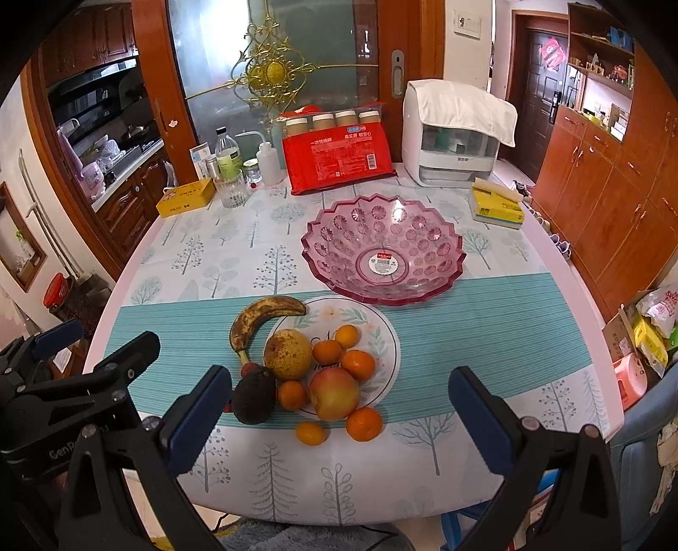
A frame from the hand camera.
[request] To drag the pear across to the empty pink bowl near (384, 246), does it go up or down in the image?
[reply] Up.
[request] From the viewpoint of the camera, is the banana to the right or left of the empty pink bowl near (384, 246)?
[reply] Left.
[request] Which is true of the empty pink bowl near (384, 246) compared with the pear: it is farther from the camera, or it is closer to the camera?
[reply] Farther.
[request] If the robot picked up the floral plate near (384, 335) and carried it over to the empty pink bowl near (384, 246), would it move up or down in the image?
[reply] Up.
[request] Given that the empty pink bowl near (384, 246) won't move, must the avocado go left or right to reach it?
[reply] Right.
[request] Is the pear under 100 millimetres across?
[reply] Yes.
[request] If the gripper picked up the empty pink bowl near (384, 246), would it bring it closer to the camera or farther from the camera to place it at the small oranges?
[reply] Closer.
